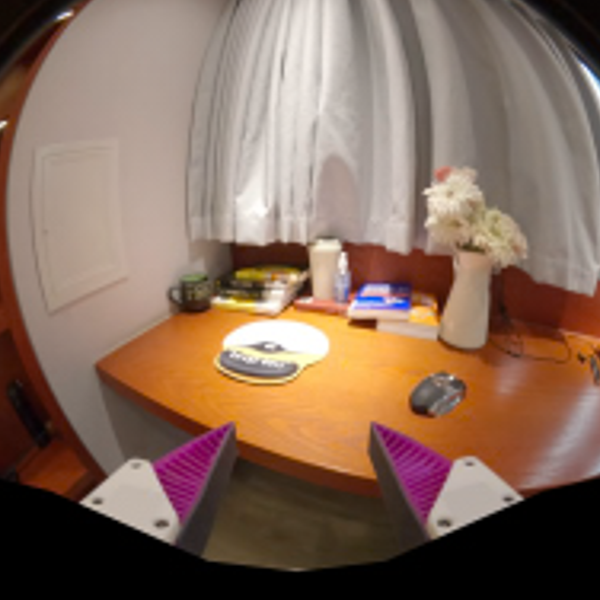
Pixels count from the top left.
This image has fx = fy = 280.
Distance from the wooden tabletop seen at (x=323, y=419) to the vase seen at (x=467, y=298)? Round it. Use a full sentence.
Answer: The straight-line distance between the vase seen at (x=467, y=298) and the wooden tabletop seen at (x=323, y=419) is 40 cm.
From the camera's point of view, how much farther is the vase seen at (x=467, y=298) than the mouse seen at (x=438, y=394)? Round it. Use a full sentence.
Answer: Behind the mouse seen at (x=438, y=394), at a greater camera distance, sits the vase seen at (x=467, y=298), by 15 cm.
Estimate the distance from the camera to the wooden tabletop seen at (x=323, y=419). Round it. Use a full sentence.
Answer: The estimated depth of the wooden tabletop seen at (x=323, y=419) from the camera is 39 cm.
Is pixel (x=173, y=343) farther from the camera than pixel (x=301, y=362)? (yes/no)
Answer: Yes.
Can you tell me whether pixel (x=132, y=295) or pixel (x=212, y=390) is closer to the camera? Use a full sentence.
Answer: Of pixel (x=132, y=295) and pixel (x=212, y=390), the shallower in depth is pixel (x=212, y=390).
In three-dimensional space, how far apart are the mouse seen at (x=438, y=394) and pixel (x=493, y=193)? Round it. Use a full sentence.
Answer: The distance separating the mouse seen at (x=438, y=394) and pixel (x=493, y=193) is roughly 58 cm.
